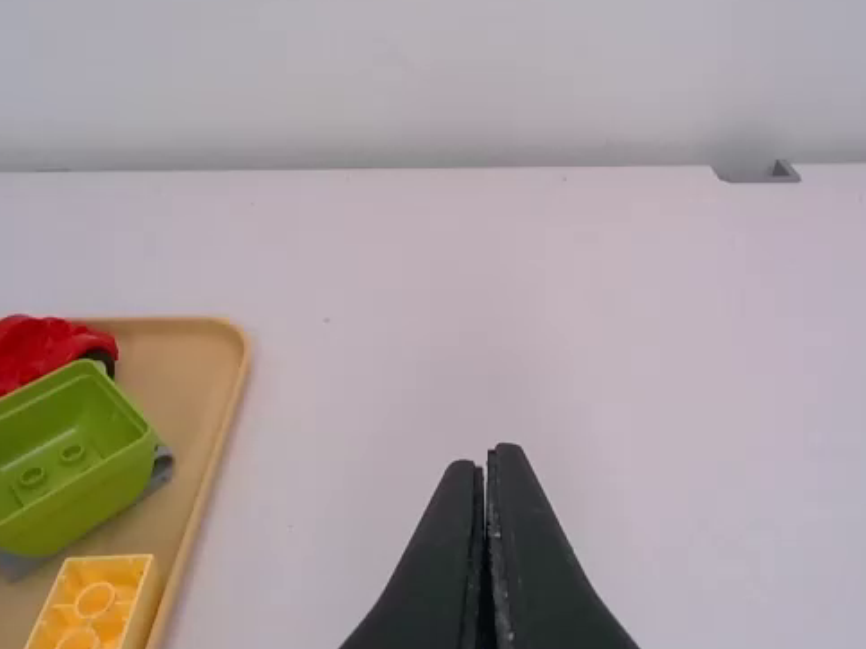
How far ahead along the tool axis is the green hollow block at (47, 459) from the TCP in cm?
=> 15.1
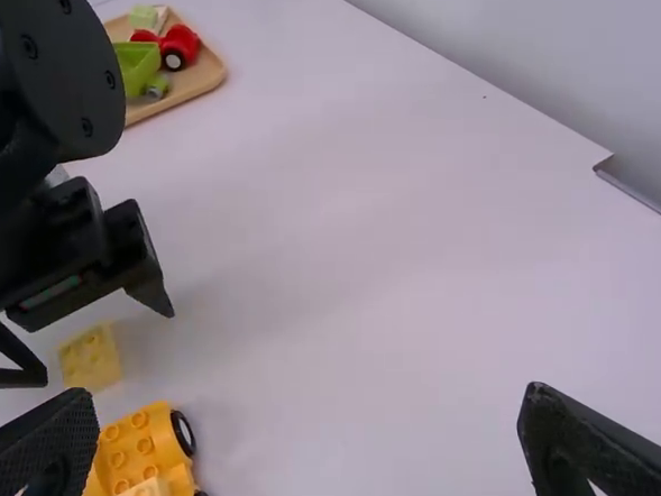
How far ahead along the tool axis is the block at (89, 356) from the TCP in cm?
=> 16.0
